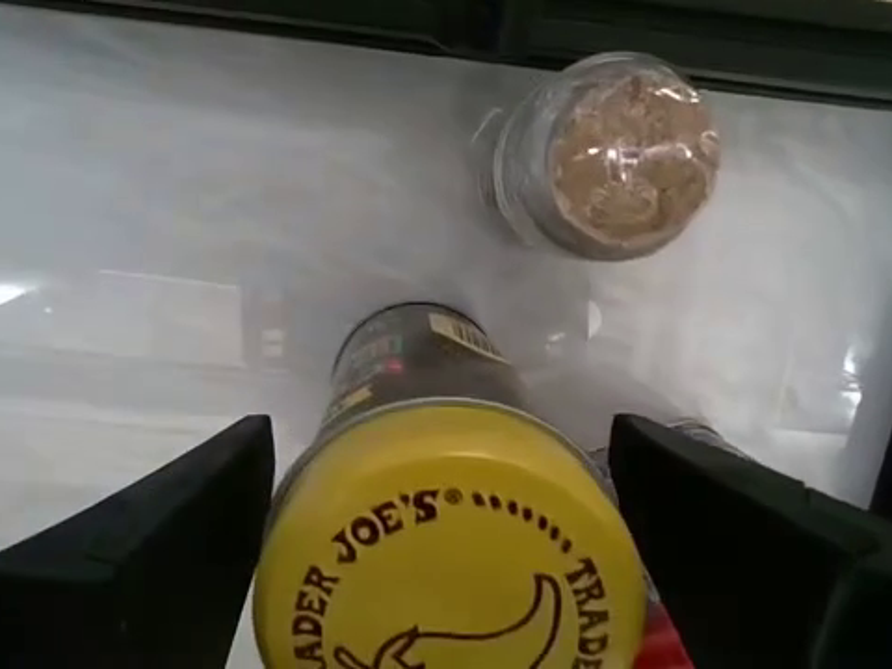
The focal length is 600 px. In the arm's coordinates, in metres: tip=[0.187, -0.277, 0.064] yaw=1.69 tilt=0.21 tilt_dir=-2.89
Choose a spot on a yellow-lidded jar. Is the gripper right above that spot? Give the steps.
Yellow-lidded jar: at (441, 545)
Going straight down, the gripper lands at: (449, 437)
Error right in the image ~ -0.004 m
Error up in the image ~ -0.001 m
Image right, in the arm's axes = (cos(yaw), sin(yaw)) = (cos(1.69), sin(1.69)) = (-0.119, 0.993)
Image up, in the arm's axes = (-sin(yaw), cos(yaw)) = (-0.993, -0.119)
Move = error right * image right + error up * image up = -0.004 * (-0.119, 0.993) + (-0.001) * (-0.993, -0.119) = (0.001, -0.004) m
Goal = tip + move = (0.187, -0.277) + (0.001, -0.004) = (0.188, -0.281) m
Length of the move = sqrt(0.001**2 + (-0.004)**2) = 0.004 m
Lined up (within 0.02 m)? 0.004 < 0.02, so yes
